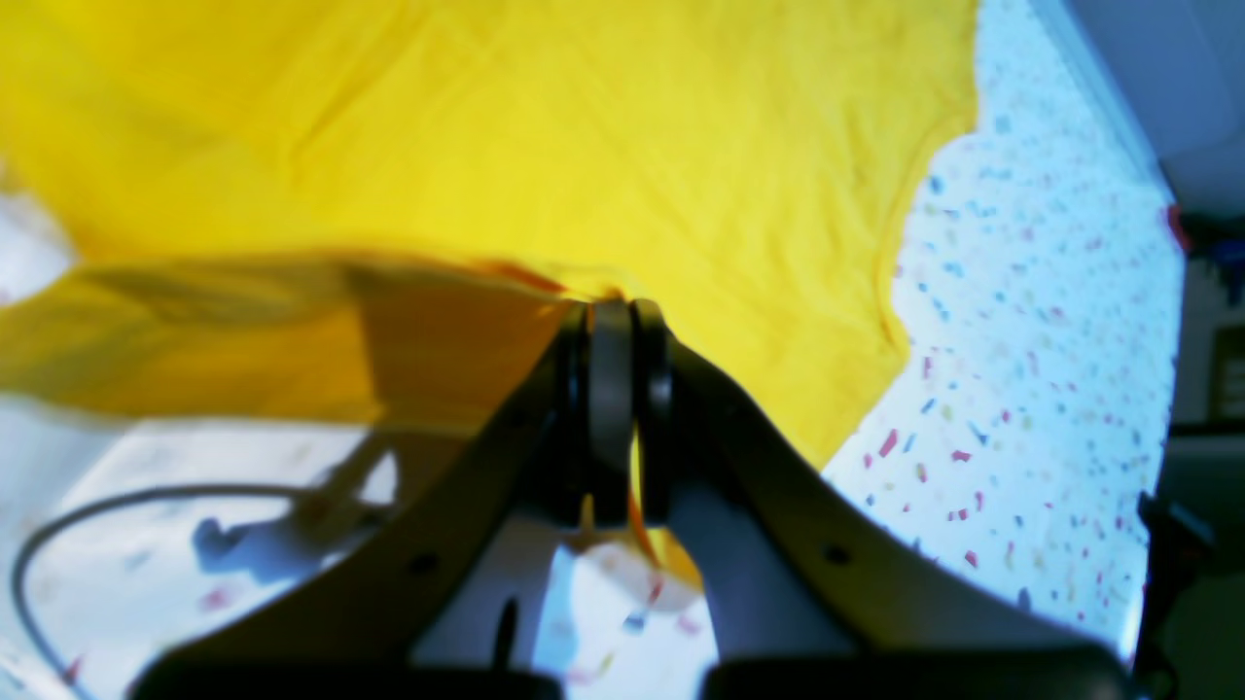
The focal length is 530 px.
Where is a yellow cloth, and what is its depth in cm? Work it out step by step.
Pixel: (658, 149)
Endpoints: (70, 232), (900, 232)
Apparent size = 900 - 70 = 830 px
Actual size ≈ 36.7 cm
Distance from the camera = focal length × actual size / apparent size = 530 × 36.7 / 830 = 23.4 cm
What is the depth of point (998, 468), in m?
0.34
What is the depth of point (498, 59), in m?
0.21
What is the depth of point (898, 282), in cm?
31.9
